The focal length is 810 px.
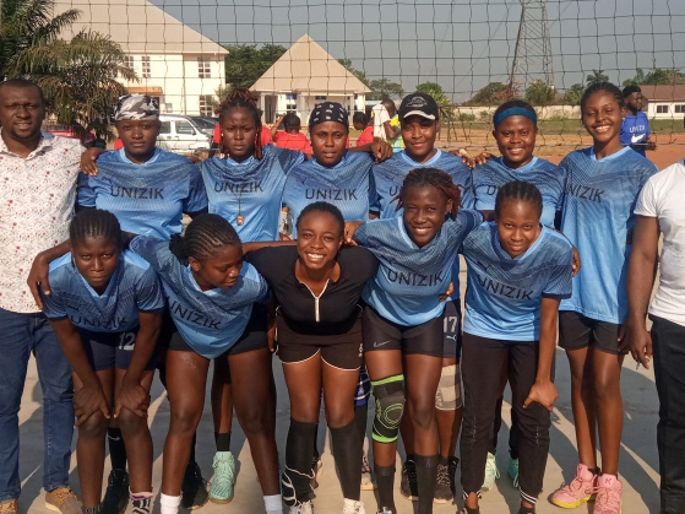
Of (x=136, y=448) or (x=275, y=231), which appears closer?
(x=136, y=448)

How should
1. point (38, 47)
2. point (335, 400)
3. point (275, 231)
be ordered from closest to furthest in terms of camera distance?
point (335, 400), point (275, 231), point (38, 47)

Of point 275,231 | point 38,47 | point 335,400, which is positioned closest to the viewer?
point 335,400

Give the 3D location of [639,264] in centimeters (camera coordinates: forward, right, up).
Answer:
(361, 132, -3)

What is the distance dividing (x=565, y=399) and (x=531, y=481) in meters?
1.87

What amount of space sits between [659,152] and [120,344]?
88.3 feet

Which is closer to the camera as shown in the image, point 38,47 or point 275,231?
point 275,231

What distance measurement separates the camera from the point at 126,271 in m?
3.39

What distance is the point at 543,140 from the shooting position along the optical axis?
25647mm

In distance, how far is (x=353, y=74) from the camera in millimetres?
6715

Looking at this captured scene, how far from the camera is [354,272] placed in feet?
11.5

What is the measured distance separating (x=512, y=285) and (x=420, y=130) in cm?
102

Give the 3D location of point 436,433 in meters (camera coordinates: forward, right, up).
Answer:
(3.76, 0.44, -0.81)

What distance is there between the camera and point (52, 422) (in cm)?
393

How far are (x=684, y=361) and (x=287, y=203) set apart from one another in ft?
6.88

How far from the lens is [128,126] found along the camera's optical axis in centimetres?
398

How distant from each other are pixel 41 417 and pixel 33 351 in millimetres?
1482

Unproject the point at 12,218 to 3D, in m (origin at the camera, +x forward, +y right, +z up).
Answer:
(3.69, -1.48, 0.17)

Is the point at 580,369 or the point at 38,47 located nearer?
the point at 580,369

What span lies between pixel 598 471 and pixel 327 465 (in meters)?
1.44

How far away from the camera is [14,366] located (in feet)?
12.4

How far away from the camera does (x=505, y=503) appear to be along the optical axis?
160 inches

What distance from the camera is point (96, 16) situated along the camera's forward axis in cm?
3836
